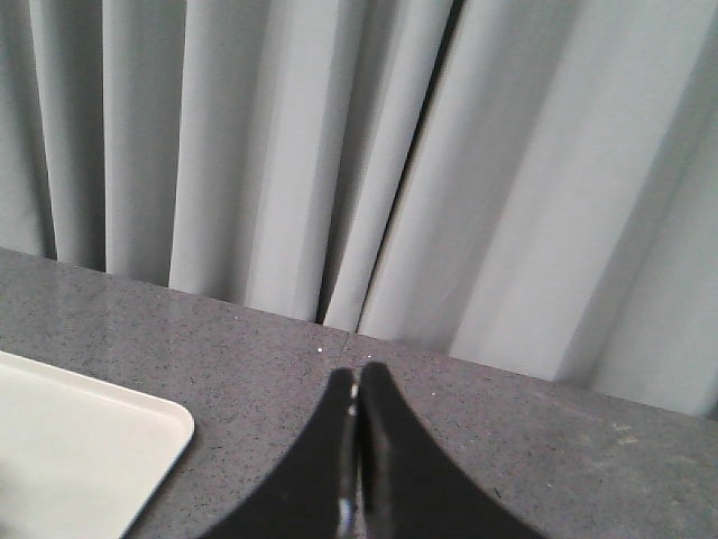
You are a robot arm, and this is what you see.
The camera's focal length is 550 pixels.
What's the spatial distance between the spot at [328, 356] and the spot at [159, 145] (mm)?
314 millimetres
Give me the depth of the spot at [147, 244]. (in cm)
71 centimetres
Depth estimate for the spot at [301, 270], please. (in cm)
65 centimetres
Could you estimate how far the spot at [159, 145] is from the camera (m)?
0.65 metres
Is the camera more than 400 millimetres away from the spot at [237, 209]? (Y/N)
Y
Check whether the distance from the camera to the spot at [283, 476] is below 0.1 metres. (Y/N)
Y
